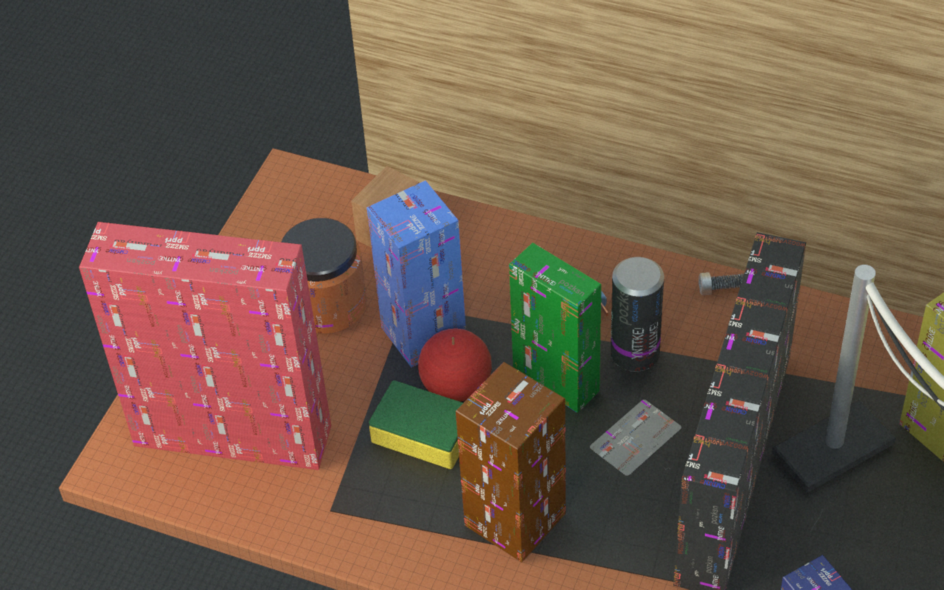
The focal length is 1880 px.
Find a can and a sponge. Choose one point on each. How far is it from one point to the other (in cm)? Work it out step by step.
Can: at (636, 313), depth ≈ 194.3 cm
Sponge: at (417, 424), depth ≈ 194.4 cm
Offset in the image plane ≈ 25.4 cm
Depth offset = 194.4 - 194.3 = 0.1 cm
Total distance = √(offset in the image plane² + depth offset²) = √(25.4² + 0.1²) = 25.4 cm
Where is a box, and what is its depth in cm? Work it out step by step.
Pixel: (210, 343)
Opposite edges: (100, 333), (320, 358)
Size in pixels = √((320 - 100)² + (358 - 333)²) = 221 px
True size ≈ 21.8 cm
Depth = focal length · true size / size in pixels = 1880 · 21.8 / 221 = 185.4 cm
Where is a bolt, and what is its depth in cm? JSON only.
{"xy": [717, 282], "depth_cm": 207.9}
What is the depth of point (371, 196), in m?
2.117
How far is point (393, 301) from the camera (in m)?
1.988
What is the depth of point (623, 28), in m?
2.260
